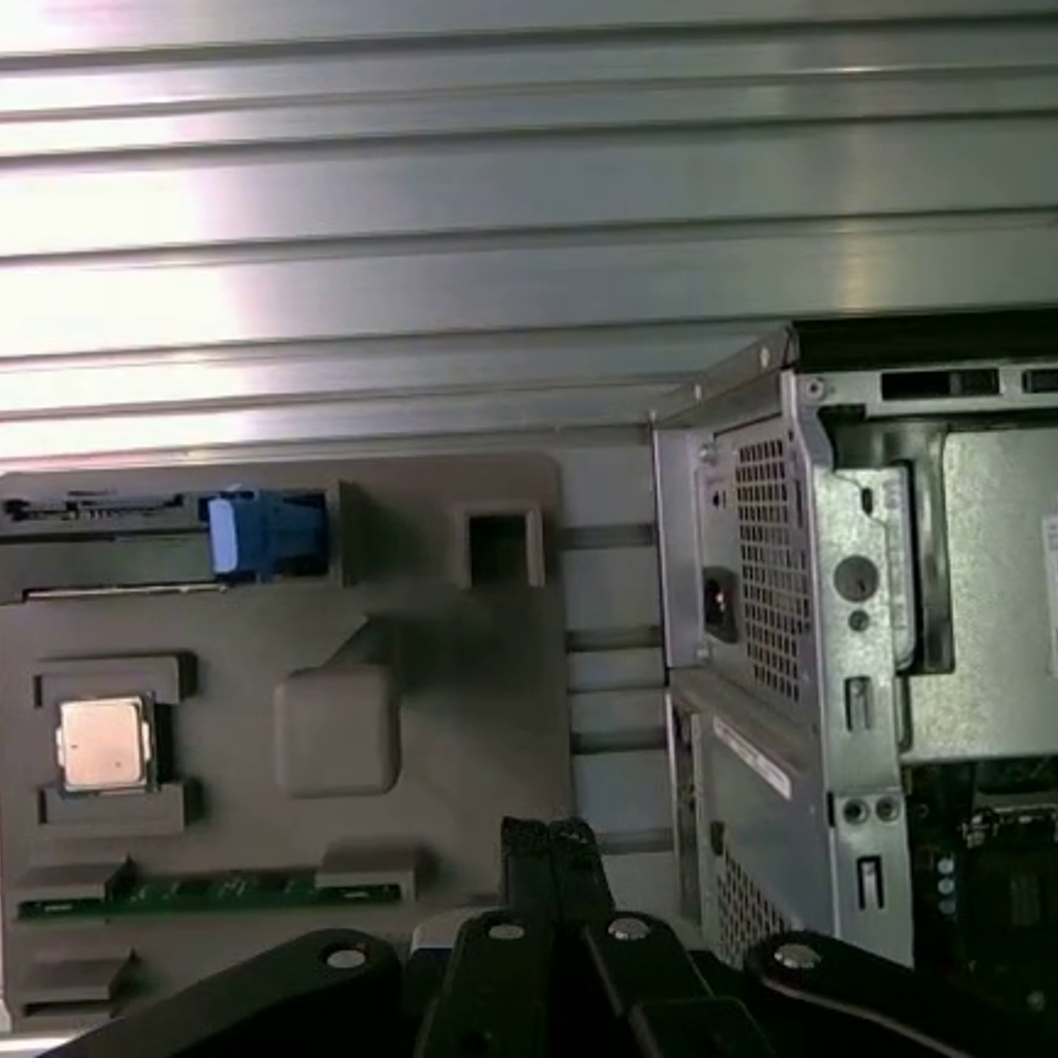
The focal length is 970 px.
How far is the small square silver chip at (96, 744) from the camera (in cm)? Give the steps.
True size ≈ 3.5 cm
Edges: (57, 744), (152, 744)
Size in pixels = 152 - 57 = 95 px
Distance from the camera = focal length × true size / size in pixels = 970 × 3.5 / 95 = 35.7 cm
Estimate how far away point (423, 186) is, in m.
0.379
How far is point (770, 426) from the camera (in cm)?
27.3
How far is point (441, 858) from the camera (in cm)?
36.3
